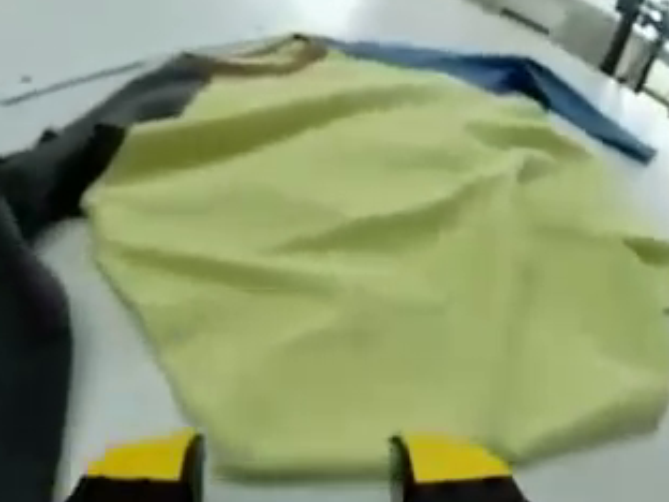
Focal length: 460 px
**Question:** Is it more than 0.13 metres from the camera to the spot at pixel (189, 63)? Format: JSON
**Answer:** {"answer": true}

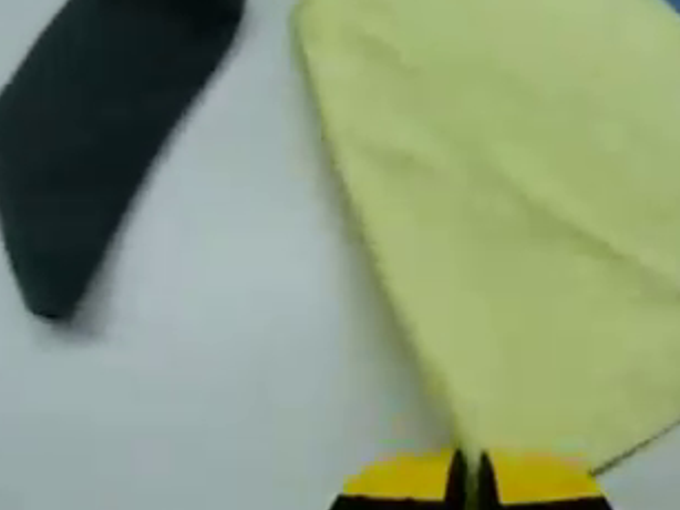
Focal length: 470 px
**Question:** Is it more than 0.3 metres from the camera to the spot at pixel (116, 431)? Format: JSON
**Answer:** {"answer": false}

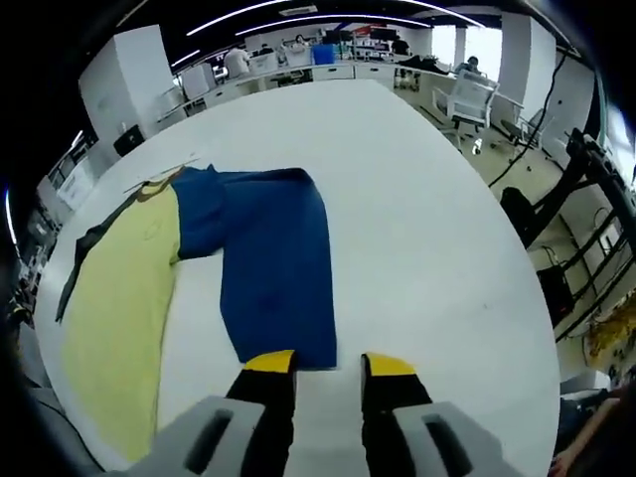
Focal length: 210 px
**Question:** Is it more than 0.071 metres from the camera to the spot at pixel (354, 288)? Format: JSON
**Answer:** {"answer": true}

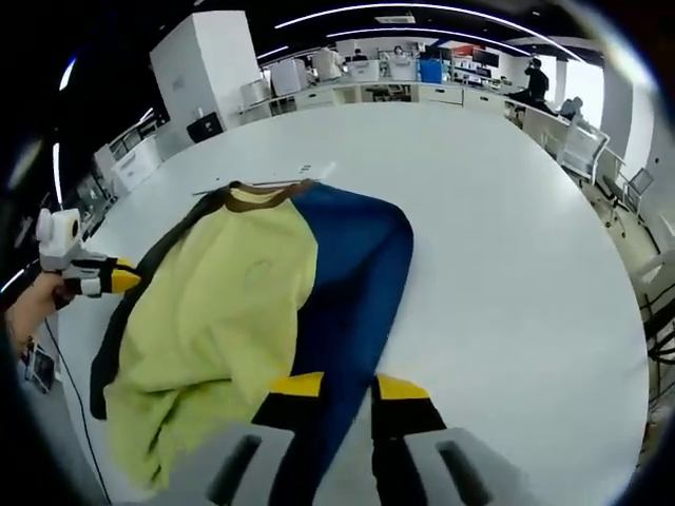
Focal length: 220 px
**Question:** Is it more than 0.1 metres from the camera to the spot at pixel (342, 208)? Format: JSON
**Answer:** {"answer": true}

